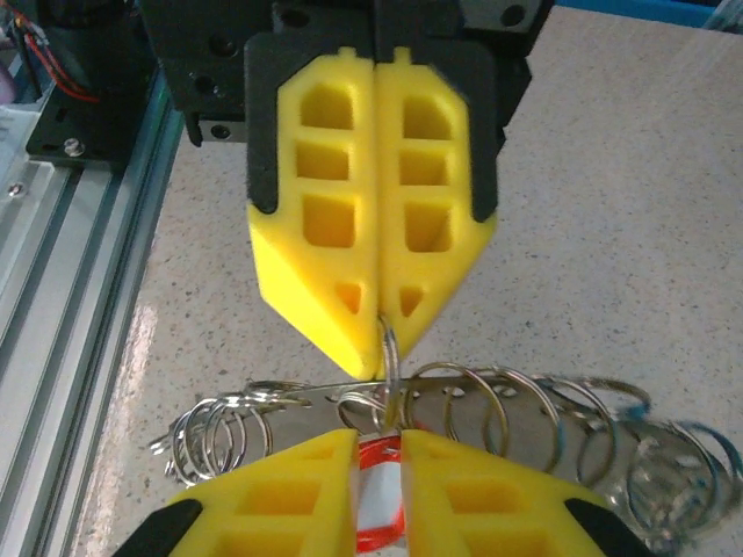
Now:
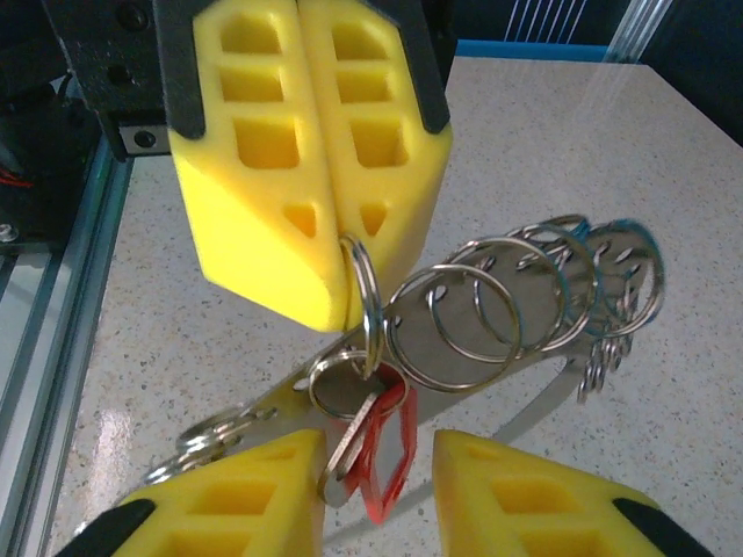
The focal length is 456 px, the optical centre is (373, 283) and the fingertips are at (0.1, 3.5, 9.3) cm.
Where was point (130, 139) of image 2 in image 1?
[207, 131]
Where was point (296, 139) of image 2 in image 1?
[354, 219]
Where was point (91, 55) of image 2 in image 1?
[182, 68]
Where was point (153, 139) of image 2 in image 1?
[228, 133]
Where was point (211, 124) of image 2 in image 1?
[283, 200]
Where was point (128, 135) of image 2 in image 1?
[206, 127]
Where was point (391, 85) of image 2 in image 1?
[450, 166]
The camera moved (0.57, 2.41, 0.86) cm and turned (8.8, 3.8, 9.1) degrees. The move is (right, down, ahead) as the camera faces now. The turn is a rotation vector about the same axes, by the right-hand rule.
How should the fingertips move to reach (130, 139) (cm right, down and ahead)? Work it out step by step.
In image 1: (207, 131)
Lens distortion: small
Without the rotation = (207, 131) rotated by (-8.8, -3.8, -9.1) degrees = (162, 232)
Parallax in y = 232 - 139 = 93 px
Pixels from centre = 232 - 283 = -51 px
Depth = (focal length * move down - pixels from centre * move ahead) / parallax = (456 * 2.41 - (-51) * 0.86) / 93 = (1098.96 - (-43.86)) / 93 = 1142.82 / 93 = 12.3 cm
Right of the camera = (x - centre x) * depth / focal length = (130 - 373) * 12.3 / 456 = -6.6 cm
Down from the camera = (y - centre y) * depth / focal length = (139 - 283) * 12.3 / 456 = -3.9 cm
From the fingertips = (right, down, depth) - fingertips = (-6.6, -3.9, 12.3) - (0.1, 3.5, 9.3) = (-6.7, -7.4, 3.0) cm
Would closing now pinch that exact spot? no
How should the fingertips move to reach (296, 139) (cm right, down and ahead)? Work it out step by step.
In image 1: (354, 219)
Lens distortion: small
Without the rotation = (354, 219) rotated by (-8.8, -3.8, -9.1) degrees = (320, 295)
Parallax in y = 295 - 139 = 156 px
Pixels from centre = 295 - 283 = 12 px
Depth = (focal length * move down - pixels from centre * move ahead) / parallax = (456 * 2.41 - 12 * 0.86) / 156 = (1098.96 - 10.32) / 156 = 1088.64 / 156 = 7.0 cm
Right of the camera = (x - centre x) * depth / focal length = (296 - 373) * 7.0 / 456 = -1.2 cm
Down from the camera = (y - centre y) * depth / focal length = (139 - 283) * 7.0 / 456 = -2.2 cm
From the fingertips = (right, down, depth) - fingertips = (-1.2, -2.2, 7.0) - (0.1, 3.5, 9.3) = (-1.3, -5.7, -2.3) cm
Would closing now pinch that exact spot? no
